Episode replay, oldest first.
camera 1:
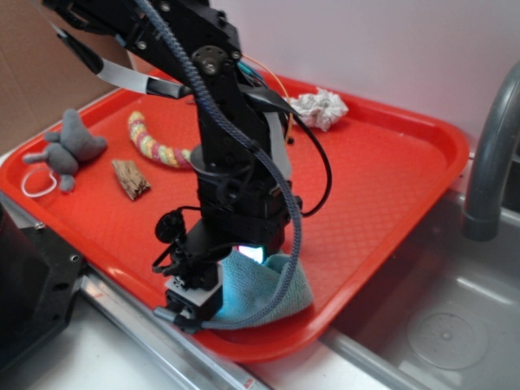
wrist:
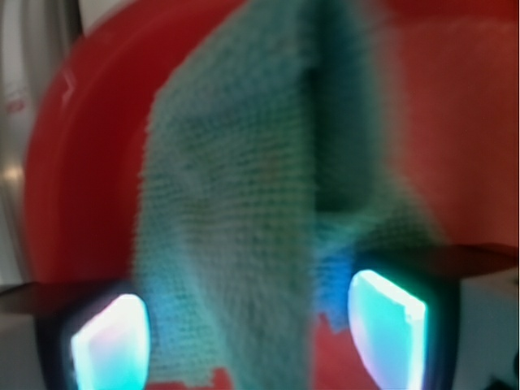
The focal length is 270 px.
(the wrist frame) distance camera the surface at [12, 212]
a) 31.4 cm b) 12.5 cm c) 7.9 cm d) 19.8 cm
c

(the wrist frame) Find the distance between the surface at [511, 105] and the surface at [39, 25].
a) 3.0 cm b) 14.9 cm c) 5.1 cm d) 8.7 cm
b

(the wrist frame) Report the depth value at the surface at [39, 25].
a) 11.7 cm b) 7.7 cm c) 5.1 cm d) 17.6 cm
b

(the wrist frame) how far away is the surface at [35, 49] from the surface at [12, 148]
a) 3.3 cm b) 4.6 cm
a

